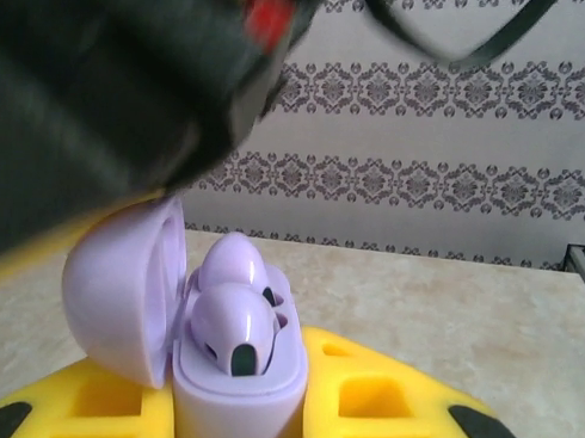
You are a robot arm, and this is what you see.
Right or left: which way would the lilac charging case @ (129, 295) need to move to be horizontally centred in the frame?
right
In the wrist camera image, does the lilac earbud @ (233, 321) need to be moved right or left to be at the lilac charging case @ (129, 295)?
left
